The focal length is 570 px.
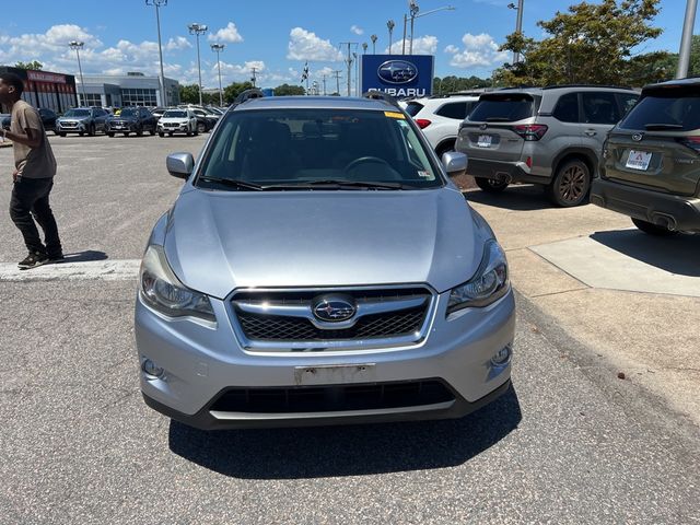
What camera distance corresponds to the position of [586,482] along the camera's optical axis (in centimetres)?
268

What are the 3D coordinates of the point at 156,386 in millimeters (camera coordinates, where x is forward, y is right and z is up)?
(2648, -894, -575)

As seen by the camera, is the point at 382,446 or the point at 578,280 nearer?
the point at 382,446

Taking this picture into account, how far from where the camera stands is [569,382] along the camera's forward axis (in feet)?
12.0

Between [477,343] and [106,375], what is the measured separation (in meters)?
2.44

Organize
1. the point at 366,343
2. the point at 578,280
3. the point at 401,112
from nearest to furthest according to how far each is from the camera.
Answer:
1. the point at 366,343
2. the point at 401,112
3. the point at 578,280

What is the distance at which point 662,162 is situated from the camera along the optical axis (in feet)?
18.5

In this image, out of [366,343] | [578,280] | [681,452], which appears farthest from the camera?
[578,280]

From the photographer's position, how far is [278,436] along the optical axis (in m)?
3.04

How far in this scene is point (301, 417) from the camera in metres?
2.48

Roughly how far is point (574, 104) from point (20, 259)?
8096 mm

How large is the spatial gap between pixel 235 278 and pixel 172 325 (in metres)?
0.36

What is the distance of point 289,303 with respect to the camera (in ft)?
8.11

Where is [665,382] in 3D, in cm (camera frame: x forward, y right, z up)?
(364, 201, -76)

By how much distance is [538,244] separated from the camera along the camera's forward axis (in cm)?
702

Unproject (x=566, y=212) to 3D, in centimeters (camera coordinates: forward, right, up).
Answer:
(889, 336, 77)

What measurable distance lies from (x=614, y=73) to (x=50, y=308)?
56.7 feet

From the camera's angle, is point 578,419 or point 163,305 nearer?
point 163,305

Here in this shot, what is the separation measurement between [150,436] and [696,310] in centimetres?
433

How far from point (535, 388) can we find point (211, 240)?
2176 millimetres

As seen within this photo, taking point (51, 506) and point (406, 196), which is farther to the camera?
point (406, 196)

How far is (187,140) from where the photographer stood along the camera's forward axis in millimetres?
32781

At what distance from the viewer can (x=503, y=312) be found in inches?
109
